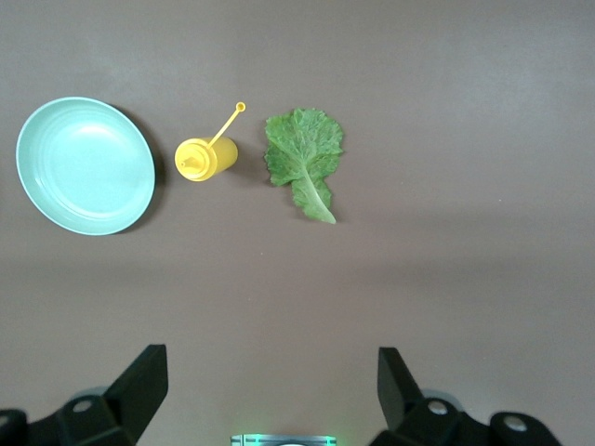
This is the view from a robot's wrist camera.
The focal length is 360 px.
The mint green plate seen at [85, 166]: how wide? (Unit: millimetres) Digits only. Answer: 205
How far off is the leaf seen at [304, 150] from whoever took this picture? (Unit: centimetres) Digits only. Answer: 51.4
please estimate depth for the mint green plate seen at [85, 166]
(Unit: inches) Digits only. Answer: 21.2
